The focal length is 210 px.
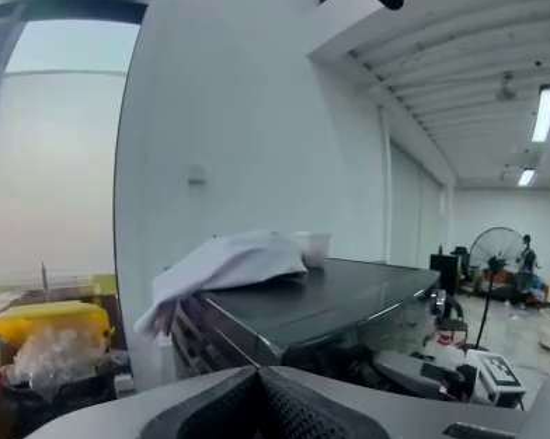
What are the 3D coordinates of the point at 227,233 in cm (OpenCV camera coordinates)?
(-24.6, 7.0, 109.9)

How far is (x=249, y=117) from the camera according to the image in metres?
1.22

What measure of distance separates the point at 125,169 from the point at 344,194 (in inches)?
59.73

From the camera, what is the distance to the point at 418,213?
3.32m

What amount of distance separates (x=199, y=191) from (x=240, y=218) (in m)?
0.26

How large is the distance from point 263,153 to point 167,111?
565 mm

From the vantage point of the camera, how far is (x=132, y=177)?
32.68 inches

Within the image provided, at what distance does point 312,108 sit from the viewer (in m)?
1.55

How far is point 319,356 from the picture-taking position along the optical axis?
163 millimetres

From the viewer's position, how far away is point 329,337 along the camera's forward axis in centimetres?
17.3

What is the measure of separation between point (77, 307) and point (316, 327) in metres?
0.70

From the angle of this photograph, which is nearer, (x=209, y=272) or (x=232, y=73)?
(x=209, y=272)

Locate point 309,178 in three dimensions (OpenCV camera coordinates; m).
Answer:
(0.237, -0.283, 1.489)

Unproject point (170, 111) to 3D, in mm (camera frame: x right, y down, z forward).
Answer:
(-492, -549, 947)

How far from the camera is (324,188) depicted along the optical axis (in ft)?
5.20

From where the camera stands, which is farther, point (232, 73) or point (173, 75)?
point (232, 73)

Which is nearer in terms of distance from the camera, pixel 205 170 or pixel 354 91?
pixel 205 170

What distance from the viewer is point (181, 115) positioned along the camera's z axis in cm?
98.1

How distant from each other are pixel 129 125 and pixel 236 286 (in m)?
0.95

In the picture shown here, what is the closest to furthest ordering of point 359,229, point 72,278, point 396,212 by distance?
point 72,278, point 359,229, point 396,212

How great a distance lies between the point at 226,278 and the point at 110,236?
109.0 centimetres

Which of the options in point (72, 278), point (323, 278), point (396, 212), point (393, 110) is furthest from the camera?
point (396, 212)

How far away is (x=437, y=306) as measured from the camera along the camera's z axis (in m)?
0.41
